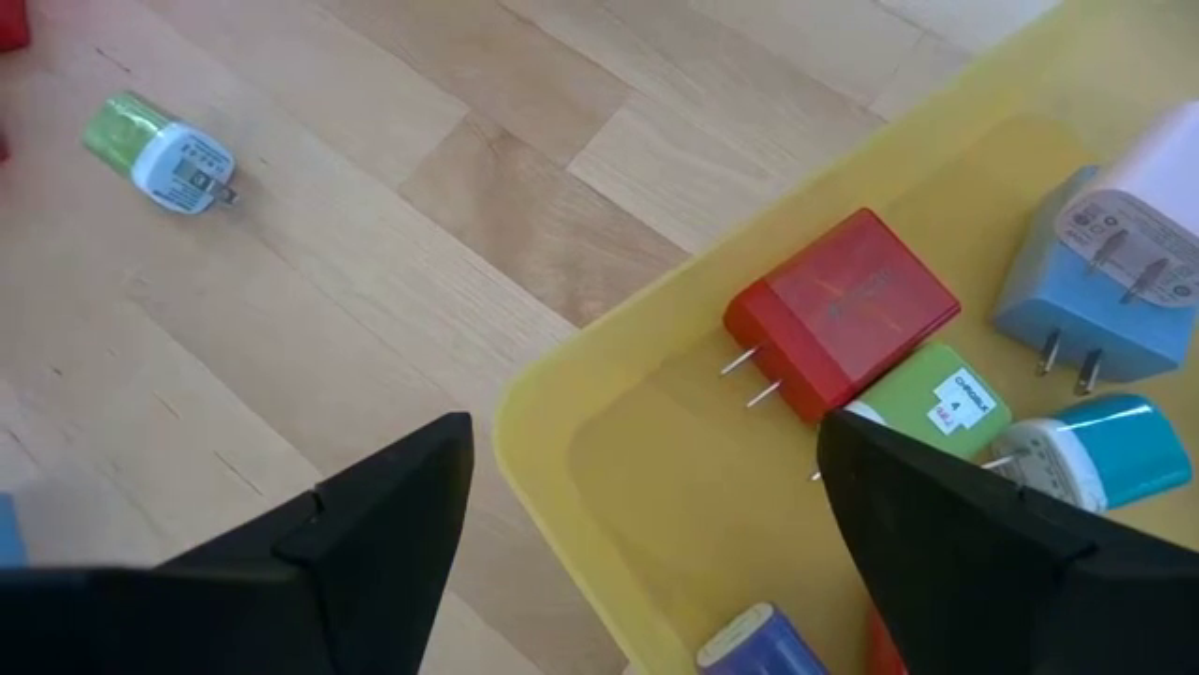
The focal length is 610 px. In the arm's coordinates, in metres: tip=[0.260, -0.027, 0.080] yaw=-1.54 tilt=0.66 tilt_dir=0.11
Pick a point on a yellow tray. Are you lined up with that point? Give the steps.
Yellow tray: pixel (619, 441)
Where the gripper would land if lowered vertically: (650, 479)
Offset right in the image ≈ -0.010 m
Offset up in the image ≈ 0.012 m
Image right, in the arm's axes = (cos(yaw), sin(yaw)) = (cos(-1.54), sin(-1.54)) = (0.031, -1.000)
Image up, in the arm's axes = (-sin(yaw), cos(yaw)) = (1.000, 0.031)
Move = offset right × image right + offset up × image up = -0.010 × (0.031, -1.000) + 0.012 × (1.000, 0.031) = (0.012, 0.010) m
Goal = tip + move = (0.260, -0.027) + (0.012, 0.010) = (0.272, -0.017) m
Distance to move = √(0.012² + 0.010²) = 0.016 m
Lined up (within 0.02 m)? 0.016 < 0.02, so yes
